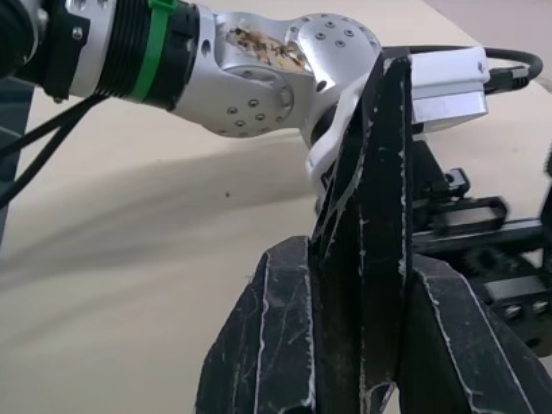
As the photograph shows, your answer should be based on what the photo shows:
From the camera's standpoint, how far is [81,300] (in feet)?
0.864

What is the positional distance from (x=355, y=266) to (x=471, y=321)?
19mm

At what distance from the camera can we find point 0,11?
203 millimetres

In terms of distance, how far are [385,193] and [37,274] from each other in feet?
0.806

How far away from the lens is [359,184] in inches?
3.03

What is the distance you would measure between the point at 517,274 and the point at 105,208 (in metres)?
0.229

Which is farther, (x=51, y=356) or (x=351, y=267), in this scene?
(x=51, y=356)

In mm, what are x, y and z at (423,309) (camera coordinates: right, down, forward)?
(21, 14, 73)

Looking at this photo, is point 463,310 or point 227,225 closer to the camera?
point 463,310

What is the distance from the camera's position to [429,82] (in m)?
0.180

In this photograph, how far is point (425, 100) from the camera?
0.183m

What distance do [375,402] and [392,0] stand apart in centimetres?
57.4

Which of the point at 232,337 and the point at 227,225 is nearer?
the point at 232,337

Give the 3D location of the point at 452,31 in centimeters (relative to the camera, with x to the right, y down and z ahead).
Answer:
(17.6, -17.5, 51.3)

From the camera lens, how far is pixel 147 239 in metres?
0.294

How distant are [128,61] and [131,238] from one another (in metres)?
0.096

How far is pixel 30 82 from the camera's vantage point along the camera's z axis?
0.253m

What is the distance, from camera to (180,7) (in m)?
0.257

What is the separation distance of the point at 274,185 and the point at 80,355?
14.4cm

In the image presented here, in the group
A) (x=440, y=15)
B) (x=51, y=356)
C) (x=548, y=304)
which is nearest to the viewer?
(x=548, y=304)

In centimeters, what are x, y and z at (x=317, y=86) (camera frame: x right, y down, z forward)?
(2.2, -6.2, 27.1)

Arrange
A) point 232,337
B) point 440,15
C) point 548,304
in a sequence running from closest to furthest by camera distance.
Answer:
point 232,337
point 548,304
point 440,15

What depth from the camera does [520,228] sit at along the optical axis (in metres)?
0.179
